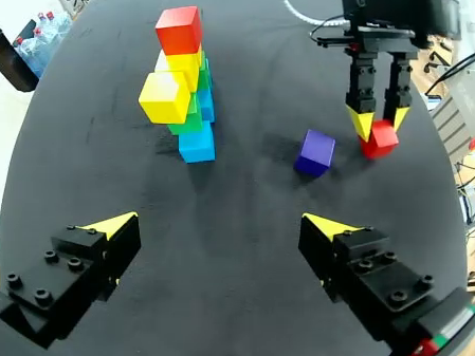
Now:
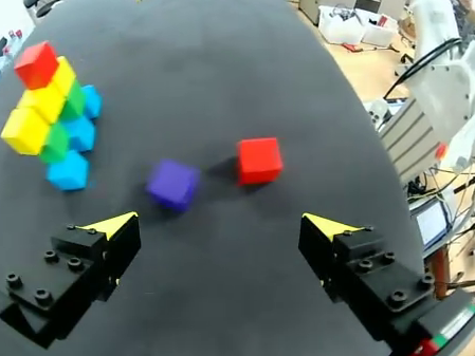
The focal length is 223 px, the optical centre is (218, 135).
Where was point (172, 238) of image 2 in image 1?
[310, 200]
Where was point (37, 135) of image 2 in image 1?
[184, 102]
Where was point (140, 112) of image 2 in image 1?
[258, 89]
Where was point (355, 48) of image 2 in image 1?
hidden
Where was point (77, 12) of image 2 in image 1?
out of view
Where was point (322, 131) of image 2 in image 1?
hidden
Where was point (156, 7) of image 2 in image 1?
out of view
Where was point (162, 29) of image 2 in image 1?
[250, 13]
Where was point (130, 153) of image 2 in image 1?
[258, 126]
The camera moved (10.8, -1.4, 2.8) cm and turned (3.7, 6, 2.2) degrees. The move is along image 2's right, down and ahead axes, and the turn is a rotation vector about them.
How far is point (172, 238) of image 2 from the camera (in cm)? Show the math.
In image 1: (310, 200)
Lens distortion: too large to triangulate
Depth ~ 17.0 cm
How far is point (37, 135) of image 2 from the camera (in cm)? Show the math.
In image 1: (184, 102)
Lens distortion: too large to triangulate
Depth ~ 14.3 cm
